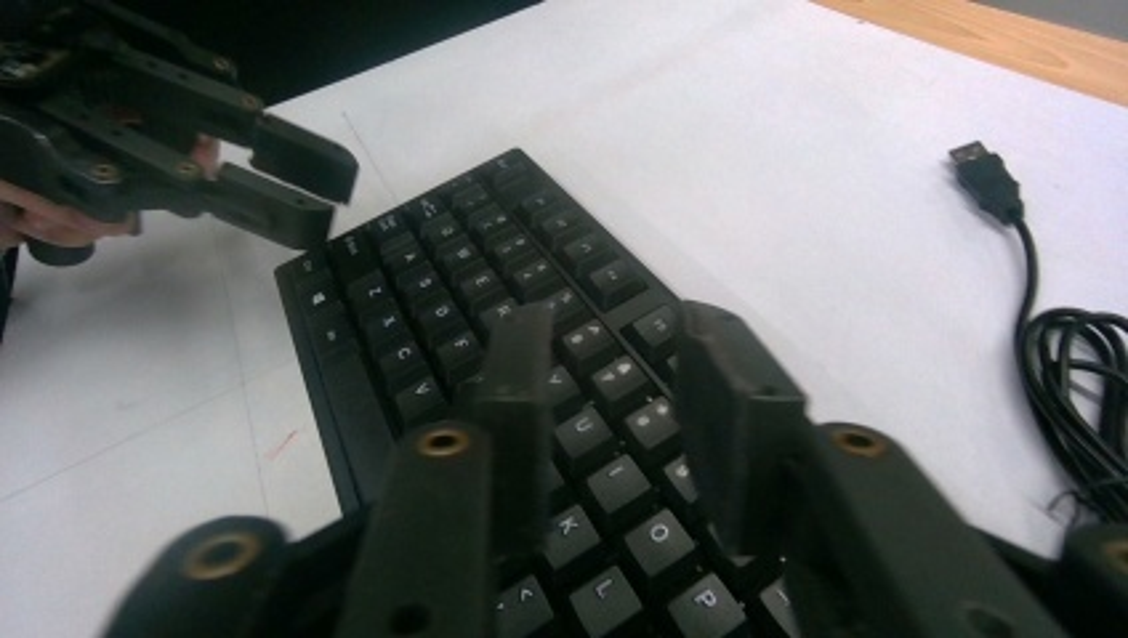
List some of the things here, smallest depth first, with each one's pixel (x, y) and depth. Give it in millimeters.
black USB cable: [1052, 346]; 179 mm
black keyboard: [397, 312]; 217 mm

